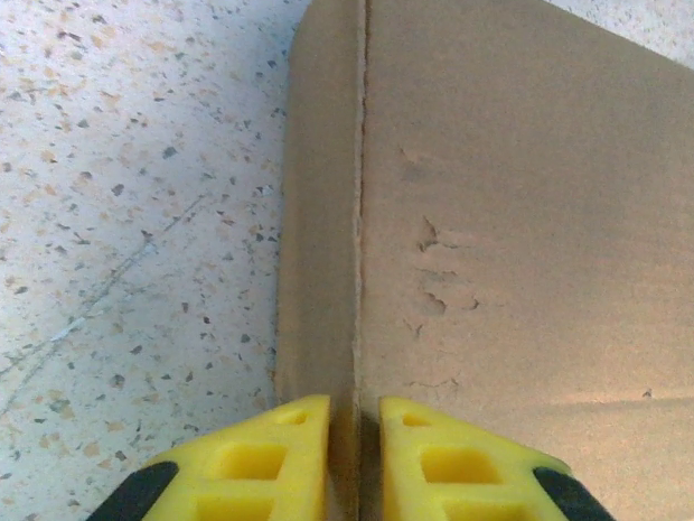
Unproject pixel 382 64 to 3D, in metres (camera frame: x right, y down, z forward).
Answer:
(0.009, -0.050, 0.110)

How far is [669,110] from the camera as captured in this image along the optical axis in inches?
6.37

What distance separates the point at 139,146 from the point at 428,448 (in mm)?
115

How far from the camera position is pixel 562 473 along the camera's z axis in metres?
0.061

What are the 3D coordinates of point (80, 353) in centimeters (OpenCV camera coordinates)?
(-7.1, 2.5, 11.5)

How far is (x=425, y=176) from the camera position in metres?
0.113

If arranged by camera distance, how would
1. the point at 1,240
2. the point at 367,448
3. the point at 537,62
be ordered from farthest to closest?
the point at 537,62 → the point at 1,240 → the point at 367,448

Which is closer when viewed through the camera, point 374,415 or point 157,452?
point 374,415

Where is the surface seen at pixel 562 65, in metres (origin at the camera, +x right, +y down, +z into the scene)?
(0.069, -0.063, 0.138)

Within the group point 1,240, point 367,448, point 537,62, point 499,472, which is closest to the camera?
point 499,472

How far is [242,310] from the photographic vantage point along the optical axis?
13.5 centimetres

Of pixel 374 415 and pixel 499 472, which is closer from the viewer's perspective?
pixel 499 472

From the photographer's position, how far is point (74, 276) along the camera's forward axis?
0.117 meters

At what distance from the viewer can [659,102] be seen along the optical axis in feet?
0.523

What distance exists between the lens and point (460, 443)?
70 millimetres

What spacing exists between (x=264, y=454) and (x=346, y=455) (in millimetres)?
20

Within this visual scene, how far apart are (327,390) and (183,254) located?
0.063 metres

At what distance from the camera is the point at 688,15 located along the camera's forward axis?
28.8 centimetres

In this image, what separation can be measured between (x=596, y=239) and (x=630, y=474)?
0.293 feet

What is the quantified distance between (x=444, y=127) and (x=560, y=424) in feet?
0.325

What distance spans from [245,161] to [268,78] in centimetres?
3.2

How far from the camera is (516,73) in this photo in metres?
0.130

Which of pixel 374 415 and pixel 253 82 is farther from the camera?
pixel 253 82
